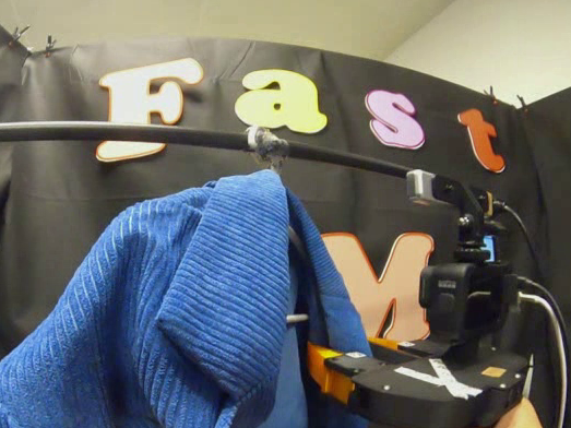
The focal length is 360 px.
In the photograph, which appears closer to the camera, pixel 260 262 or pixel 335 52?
pixel 260 262

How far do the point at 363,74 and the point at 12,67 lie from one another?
0.983 m

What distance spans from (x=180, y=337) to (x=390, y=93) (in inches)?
41.15

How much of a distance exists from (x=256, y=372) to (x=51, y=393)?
0.265 feet

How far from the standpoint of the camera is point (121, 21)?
1594 millimetres

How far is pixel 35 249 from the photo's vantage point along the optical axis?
0.567 m

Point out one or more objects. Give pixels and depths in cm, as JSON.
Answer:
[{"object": "black rail", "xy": [50, 135], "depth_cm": 21.7}, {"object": "blue corduroy jacket", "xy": [158, 312], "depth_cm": 11.9}]

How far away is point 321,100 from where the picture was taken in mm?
880

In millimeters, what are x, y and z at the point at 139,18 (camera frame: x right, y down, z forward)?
(-721, -1345, 1606)

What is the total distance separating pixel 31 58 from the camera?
0.746 metres

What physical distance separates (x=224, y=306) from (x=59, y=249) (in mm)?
625

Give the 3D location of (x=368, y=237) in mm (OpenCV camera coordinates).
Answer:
(186, 53, 761)

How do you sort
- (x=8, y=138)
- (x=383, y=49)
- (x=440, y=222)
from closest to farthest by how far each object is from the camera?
(x=8, y=138)
(x=440, y=222)
(x=383, y=49)

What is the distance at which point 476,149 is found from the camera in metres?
0.998

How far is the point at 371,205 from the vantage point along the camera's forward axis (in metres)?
0.796

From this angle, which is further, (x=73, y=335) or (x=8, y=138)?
(x=8, y=138)

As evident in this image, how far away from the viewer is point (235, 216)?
0.511 ft

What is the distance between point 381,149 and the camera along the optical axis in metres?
0.879
